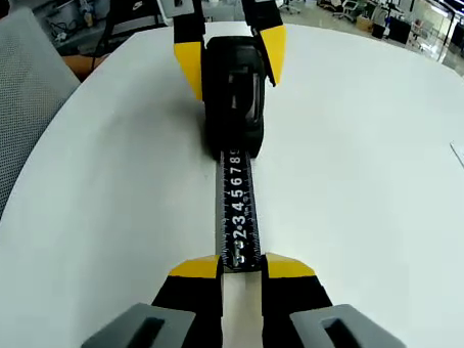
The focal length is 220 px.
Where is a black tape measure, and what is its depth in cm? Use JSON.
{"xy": [241, 245], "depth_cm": 11.8}
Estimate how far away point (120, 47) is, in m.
0.397
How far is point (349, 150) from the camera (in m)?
0.190
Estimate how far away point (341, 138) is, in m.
0.201
